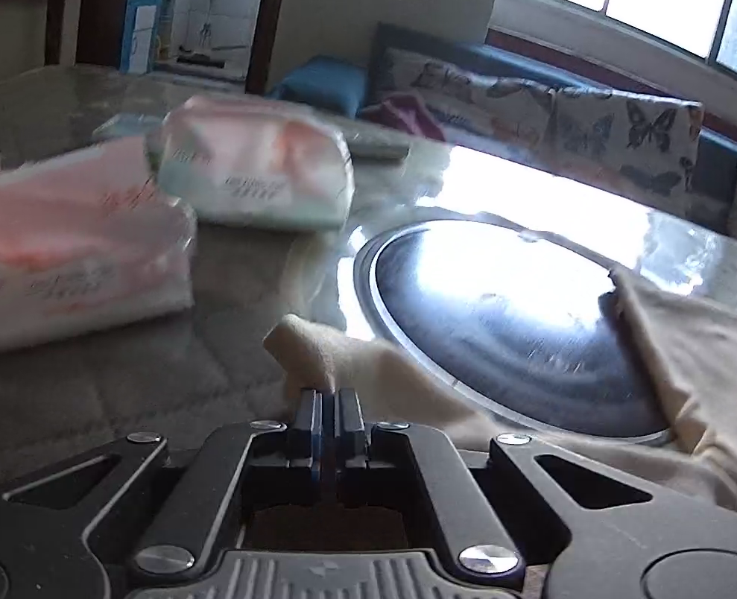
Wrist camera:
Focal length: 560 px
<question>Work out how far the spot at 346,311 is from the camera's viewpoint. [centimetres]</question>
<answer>28.9 cm</answer>
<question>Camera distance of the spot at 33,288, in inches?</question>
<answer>7.4 in</answer>
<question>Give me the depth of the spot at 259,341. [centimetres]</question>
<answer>24.6 cm</answer>
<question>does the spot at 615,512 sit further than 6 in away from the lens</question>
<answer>no</answer>
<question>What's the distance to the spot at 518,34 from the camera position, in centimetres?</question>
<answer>210.6 cm</answer>
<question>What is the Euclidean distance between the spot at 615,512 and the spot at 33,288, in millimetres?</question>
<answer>208 mm</answer>
